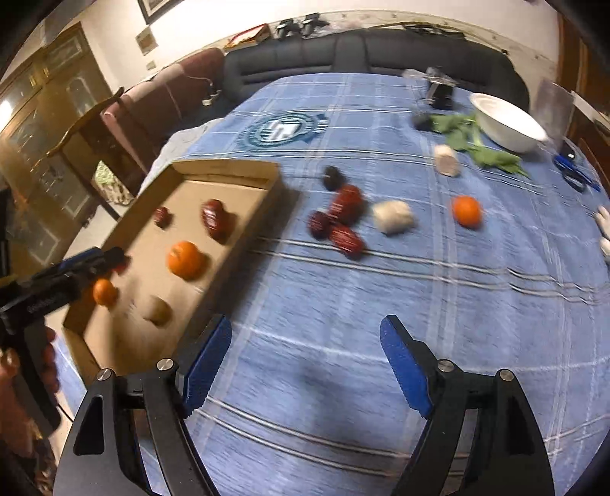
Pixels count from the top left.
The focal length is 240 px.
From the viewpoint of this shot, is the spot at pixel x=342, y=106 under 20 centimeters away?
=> No.
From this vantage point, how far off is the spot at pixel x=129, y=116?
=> 71.1 centimeters.
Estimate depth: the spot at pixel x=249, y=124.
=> 38.3 centimeters.
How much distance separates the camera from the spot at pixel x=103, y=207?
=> 71.6 centimeters.
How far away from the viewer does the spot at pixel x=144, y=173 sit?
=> 85.5 centimeters.
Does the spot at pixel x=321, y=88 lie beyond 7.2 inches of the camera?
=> Yes.
